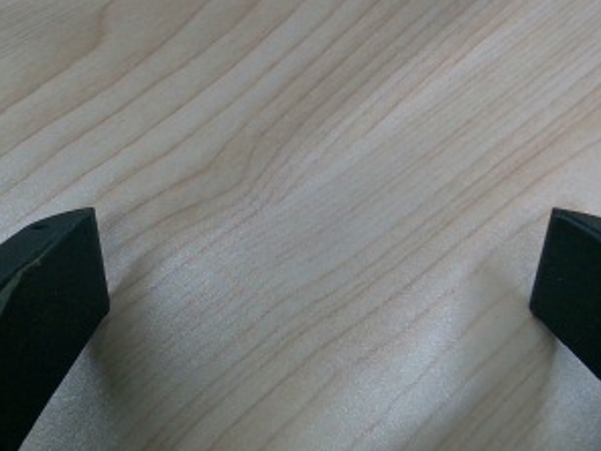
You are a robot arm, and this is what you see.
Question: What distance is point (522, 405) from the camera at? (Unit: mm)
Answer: 94mm.

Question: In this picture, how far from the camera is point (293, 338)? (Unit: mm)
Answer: 97mm.

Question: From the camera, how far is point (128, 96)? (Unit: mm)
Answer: 119mm.

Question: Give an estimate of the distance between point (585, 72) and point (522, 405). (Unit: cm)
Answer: 9.8cm.

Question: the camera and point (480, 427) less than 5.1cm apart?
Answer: No.

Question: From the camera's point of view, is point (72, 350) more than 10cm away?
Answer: No.

